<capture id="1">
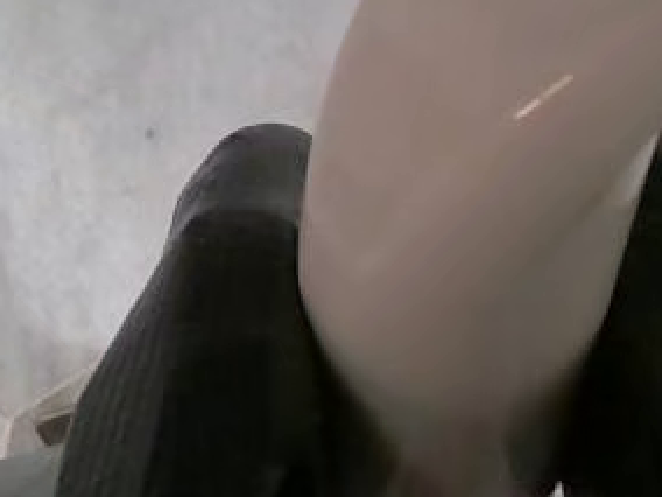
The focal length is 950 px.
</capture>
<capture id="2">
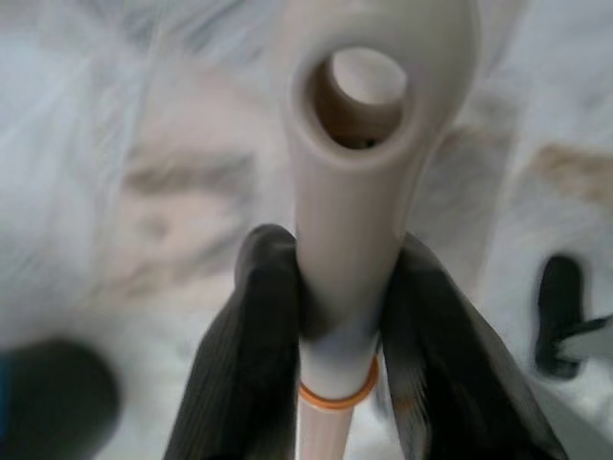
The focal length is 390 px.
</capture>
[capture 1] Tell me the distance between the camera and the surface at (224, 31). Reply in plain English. It's about 66 cm away.
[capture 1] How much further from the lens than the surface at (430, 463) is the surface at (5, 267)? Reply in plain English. 60 cm, approximately.
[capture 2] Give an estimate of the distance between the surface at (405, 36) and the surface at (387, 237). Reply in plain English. Close to 5 cm.
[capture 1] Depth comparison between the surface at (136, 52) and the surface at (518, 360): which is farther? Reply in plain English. Looks like the surface at (136, 52).
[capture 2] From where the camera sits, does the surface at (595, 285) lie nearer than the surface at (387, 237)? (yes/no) No.
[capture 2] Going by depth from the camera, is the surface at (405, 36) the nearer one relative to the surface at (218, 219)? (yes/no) Yes.
